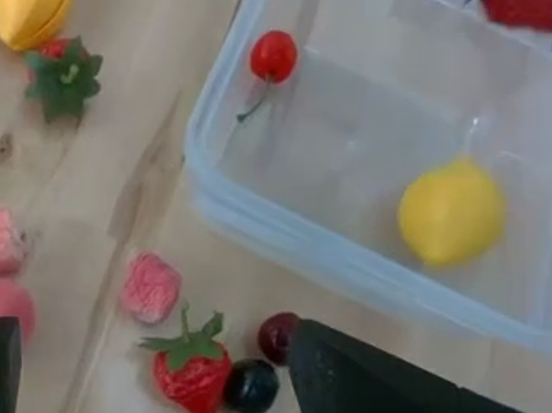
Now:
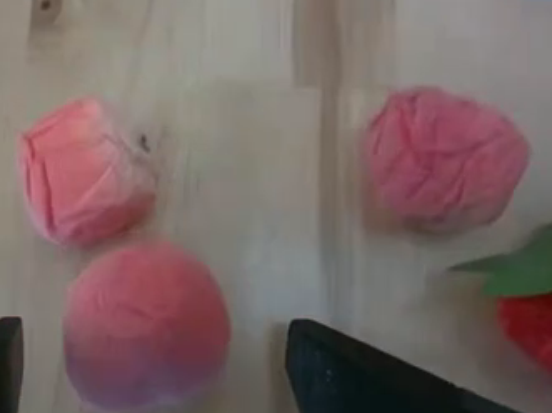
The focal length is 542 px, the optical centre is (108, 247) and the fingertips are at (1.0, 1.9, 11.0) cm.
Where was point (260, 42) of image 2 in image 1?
[99, 208]
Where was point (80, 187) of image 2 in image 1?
out of view
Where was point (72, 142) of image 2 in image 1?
out of view
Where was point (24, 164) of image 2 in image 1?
out of view
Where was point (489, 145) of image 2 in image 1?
[161, 286]
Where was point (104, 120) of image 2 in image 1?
[8, 221]
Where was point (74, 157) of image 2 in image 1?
out of view
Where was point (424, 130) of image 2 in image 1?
[140, 272]
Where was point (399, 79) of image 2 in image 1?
[156, 247]
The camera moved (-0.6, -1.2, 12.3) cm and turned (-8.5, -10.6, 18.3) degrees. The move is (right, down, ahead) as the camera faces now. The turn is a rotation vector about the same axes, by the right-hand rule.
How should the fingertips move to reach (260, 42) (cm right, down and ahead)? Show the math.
Match in image 1: (99, 208)
Lens distortion: small
With the camera's turn undone = (99, 208) rotated by (8.5, 10.6, -18.3) degrees = (174, 115)
Disparity in x = 174 − 260 = -86 px
Pixels from centre = 174 − 108 = 66 px
Depth = (focal length × move right − pixels from centre × move ahead) ÷ disparity = (542 × (-0.6) − 66 × 12.3) ÷ (-86) = (-325.2 − 811.8) ÷ (-86) = -1137 ÷ (-86) = 13.2 cm
Right of the camera = (x − centre x) × depth ÷ focal length = (260 − 108) × 13.2 ÷ 542 = 3.7 cm
Down from the camera = (y − centre y) × depth ÷ focal length = (42 − 247) × 13.2 ÷ 542 = -5.0 cm
Offset = (right, down, depth) − fingertips = (3.7, -5.0, 13.2) − (1.0, 1.9, 11.0) = (2.7, -6.9, 2.2) cm
Between the fingers? no
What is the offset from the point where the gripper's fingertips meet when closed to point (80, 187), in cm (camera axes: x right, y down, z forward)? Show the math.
Match in image 1: out of view, so can't triangulate
Depth ≈ 10.3 cm
Right of the camera = (x − centre x) × depth ÷ focal length = (80 − 108) × 10.3 ÷ 542 = -0.5 cm
Down from the camera = (y − centre y) × depth ÷ focal length = (187 − 247) × 10.3 ÷ 542 = -1.1 cm
Offset = (right, down, depth) − fingertips = (-0.5, -1.1, 10.3) − (1.0, 1.9, 11.0) = (-1.5, -3.0, -0.7) cm
Between the fingers? no
